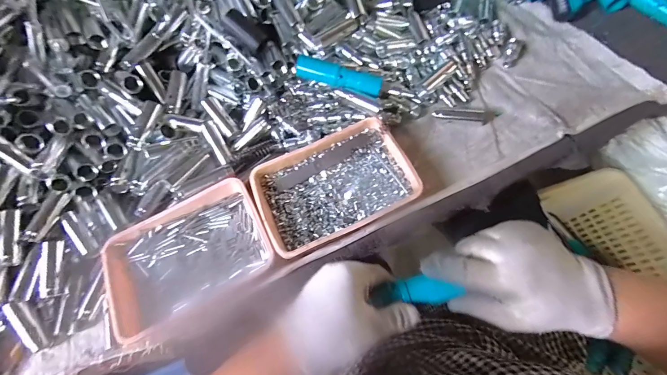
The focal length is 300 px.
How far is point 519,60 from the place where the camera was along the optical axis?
49.7cm

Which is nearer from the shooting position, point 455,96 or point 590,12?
point 455,96

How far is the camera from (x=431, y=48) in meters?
0.492

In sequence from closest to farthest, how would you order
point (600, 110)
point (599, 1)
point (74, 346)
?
1. point (74, 346)
2. point (600, 110)
3. point (599, 1)

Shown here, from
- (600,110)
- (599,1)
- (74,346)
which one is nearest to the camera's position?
(74,346)

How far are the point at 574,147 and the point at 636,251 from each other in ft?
1.624

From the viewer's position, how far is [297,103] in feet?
1.471

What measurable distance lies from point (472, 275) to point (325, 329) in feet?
0.434

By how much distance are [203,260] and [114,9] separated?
405 millimetres

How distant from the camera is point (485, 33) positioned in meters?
0.513

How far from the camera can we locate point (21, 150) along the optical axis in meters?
0.386

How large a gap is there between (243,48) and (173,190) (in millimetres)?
240

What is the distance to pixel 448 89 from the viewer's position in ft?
1.536

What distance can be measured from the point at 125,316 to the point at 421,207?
0.403m

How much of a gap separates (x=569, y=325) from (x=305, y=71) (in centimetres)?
39.9

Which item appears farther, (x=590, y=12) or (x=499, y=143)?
(x=590, y=12)

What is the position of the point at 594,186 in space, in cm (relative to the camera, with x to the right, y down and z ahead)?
(67.3, -0.2, 77.1)

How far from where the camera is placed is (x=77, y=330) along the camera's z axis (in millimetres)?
385

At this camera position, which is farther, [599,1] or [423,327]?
[599,1]

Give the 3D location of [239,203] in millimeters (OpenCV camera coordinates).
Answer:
(-133, 22, 422)

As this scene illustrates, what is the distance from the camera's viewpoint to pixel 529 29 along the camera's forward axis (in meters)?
0.517

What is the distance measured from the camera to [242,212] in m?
0.419

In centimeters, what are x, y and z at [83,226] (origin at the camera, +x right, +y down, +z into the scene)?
(-34.3, 5.4, 41.1)
